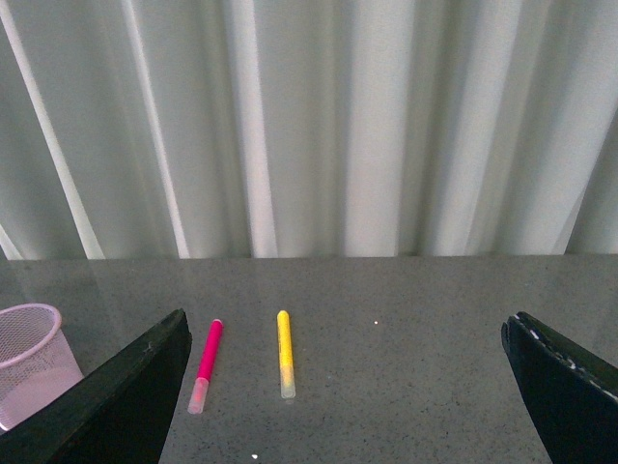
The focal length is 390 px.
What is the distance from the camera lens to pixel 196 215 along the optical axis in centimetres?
64.5

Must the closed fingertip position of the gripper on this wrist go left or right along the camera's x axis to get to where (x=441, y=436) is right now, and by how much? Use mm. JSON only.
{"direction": "right", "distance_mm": 122}

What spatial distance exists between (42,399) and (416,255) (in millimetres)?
583

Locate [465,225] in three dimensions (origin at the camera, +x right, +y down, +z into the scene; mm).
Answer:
(260, -18, 639)

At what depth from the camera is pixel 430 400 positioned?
1.346 feet

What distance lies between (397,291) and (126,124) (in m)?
0.490

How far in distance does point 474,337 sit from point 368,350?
14.0 centimetres

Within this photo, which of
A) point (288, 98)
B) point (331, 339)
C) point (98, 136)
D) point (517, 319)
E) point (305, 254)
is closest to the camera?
point (517, 319)

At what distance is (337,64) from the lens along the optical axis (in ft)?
1.764

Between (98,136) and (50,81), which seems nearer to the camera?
(50,81)

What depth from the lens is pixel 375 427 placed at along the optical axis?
0.383 meters

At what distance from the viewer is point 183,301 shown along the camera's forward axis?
1.877ft

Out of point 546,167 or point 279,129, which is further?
point 546,167

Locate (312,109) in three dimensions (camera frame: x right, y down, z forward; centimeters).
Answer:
(0.4, -18.7, 56.5)

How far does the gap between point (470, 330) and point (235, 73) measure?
18.51 inches

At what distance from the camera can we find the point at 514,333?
9.5 cm

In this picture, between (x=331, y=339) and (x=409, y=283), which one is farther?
(x=409, y=283)

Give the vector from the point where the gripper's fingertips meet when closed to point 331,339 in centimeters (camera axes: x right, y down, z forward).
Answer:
(2.0, 10.9, 39.2)

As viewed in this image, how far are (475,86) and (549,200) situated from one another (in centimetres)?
24.0

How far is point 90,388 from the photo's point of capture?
7.0 centimetres

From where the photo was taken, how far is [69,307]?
22.09 inches

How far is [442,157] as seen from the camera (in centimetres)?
60.6

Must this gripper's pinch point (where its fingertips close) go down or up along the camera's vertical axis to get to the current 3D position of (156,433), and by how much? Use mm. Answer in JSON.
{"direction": "down", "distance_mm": 21}

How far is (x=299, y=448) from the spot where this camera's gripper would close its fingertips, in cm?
32.2

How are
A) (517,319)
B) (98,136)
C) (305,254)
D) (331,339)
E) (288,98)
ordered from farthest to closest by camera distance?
(305,254), (98,136), (288,98), (331,339), (517,319)

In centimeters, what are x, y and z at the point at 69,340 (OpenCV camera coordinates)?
(-31.6, 13.7, 50.0)

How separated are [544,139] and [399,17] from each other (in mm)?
301
